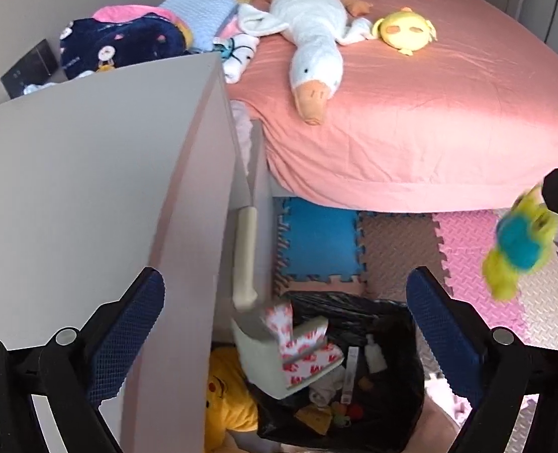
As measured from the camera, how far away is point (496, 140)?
0.727 meters

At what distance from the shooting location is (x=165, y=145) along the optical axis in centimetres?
24.8

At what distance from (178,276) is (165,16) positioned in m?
0.578

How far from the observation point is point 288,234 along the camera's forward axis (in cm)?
105.2

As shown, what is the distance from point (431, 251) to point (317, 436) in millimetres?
680

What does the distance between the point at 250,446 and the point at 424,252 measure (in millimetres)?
807

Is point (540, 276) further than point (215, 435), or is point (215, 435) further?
point (540, 276)

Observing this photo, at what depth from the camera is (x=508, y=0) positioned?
4.933ft

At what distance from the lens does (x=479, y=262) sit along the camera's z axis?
0.905m

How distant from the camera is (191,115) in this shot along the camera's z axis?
0.878 ft

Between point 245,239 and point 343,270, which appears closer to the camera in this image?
point 245,239

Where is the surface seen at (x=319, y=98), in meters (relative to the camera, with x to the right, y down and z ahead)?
(0.095, -0.297, 0.676)

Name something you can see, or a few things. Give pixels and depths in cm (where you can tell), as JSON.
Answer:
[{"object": "goose", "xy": [311, 29], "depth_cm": 76.4}, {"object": "trash bag", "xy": [391, 431], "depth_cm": 62.9}, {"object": "dresser", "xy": [50, 195], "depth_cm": 22.8}, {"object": "bed sheet", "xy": [436, 114], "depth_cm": 71.0}, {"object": "toy armchair", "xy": [285, 352]}]

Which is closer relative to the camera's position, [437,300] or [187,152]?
[437,300]

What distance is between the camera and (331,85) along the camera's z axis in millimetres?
681

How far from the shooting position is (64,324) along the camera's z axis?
0.534 ft

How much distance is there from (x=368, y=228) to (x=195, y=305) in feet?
2.785

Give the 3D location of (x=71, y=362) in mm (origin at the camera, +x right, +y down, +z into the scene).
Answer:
(-51, 36, 59)
